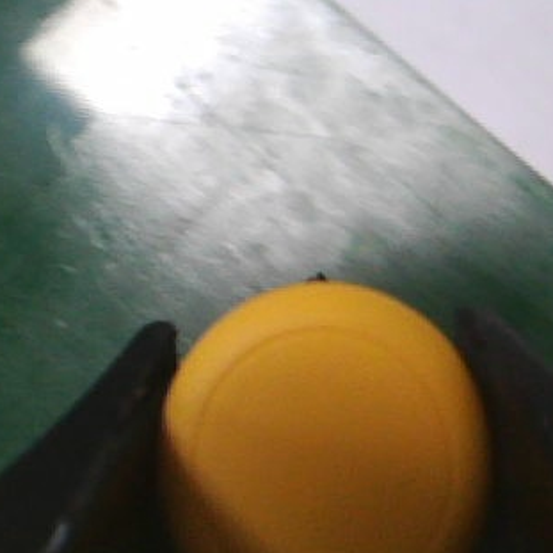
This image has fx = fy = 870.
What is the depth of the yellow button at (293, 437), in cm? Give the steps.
Physical span ≈ 3.5 cm
Opposite edges: (164, 437), (488, 437)
Apparent span = 488 - 164 = 324 px
Distance = focal length · physical span / apparent span = 870 · 3.5 / 324 = 9.4 cm
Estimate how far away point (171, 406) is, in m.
0.098
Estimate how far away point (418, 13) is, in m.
0.266
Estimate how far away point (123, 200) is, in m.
0.192
